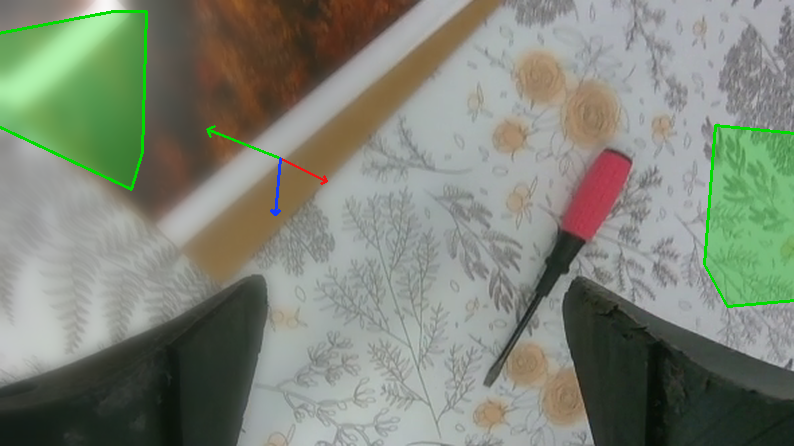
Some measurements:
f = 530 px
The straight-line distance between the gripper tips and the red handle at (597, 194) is 19 centimetres.
